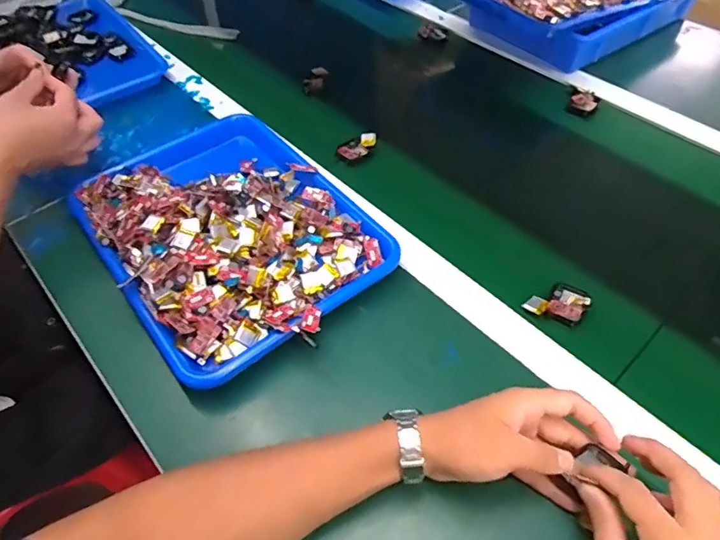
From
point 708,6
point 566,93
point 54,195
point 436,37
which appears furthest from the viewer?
point 708,6

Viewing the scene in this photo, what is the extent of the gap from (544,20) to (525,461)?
22.96 inches

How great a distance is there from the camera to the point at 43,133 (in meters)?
0.53

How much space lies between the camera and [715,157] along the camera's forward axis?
63.1 centimetres

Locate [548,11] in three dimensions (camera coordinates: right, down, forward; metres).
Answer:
(0.254, -0.349, 0.687)

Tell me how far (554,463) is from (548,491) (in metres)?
0.05

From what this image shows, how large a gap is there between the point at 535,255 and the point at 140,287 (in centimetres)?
57.9

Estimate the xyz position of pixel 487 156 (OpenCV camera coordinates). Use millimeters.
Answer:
(189, -168, 757)

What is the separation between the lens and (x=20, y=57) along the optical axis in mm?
557

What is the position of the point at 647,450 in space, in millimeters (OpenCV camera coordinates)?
(200, 126, 355)

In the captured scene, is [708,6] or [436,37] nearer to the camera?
[436,37]

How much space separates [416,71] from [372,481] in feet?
2.77

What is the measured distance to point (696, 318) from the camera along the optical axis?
2.545 feet

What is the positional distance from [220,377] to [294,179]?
26.1 centimetres

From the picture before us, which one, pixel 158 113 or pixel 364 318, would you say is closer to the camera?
pixel 364 318

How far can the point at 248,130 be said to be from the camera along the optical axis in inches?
25.97

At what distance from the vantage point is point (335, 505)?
1.190ft

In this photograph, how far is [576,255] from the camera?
2.587 ft

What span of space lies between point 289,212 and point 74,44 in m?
0.53

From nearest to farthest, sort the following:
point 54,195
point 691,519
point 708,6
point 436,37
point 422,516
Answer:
point 691,519 → point 422,516 → point 54,195 → point 436,37 → point 708,6

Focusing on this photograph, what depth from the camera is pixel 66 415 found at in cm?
62.5

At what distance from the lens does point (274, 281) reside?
0.50 m

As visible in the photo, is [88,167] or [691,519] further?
[88,167]
